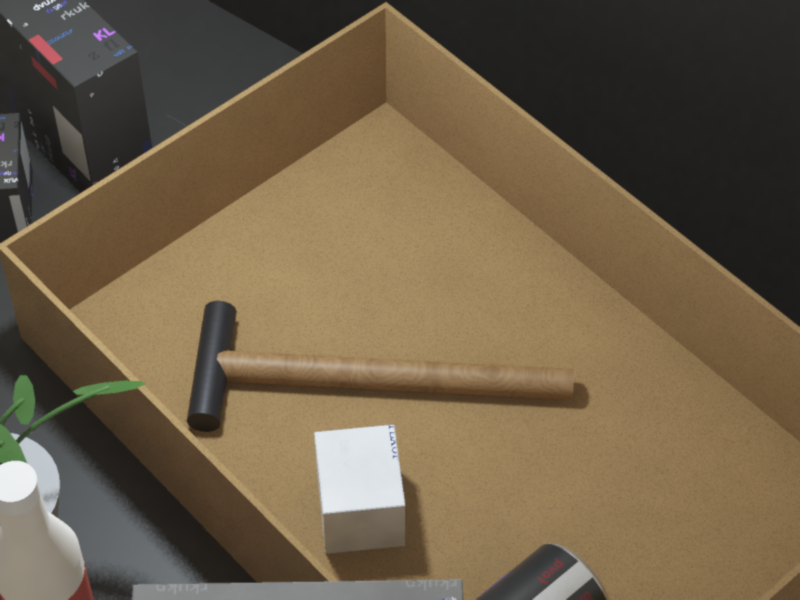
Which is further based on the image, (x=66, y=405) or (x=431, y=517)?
(x=431, y=517)

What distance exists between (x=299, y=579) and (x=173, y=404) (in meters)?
0.24

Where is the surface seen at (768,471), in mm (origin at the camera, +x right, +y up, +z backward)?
(286, -133, -1492)

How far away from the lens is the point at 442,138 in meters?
1.69

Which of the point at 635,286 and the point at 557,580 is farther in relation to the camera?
the point at 635,286

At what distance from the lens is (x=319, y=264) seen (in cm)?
161.7

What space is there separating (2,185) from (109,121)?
0.334 ft

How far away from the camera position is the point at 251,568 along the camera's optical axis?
56.21 inches

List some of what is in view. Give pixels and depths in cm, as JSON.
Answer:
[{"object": "box", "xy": [360, 489], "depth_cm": 141.3}]

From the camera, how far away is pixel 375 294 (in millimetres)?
1597

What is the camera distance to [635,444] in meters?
1.51

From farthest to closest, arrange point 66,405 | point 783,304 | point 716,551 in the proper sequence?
point 783,304, point 716,551, point 66,405

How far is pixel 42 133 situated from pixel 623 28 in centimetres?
51.7

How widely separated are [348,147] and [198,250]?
6.73 inches

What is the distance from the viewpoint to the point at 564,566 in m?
1.36

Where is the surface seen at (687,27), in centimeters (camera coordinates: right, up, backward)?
(24.6, 23.3, -164.5)

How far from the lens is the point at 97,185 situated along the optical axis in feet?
4.97

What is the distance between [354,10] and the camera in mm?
1935
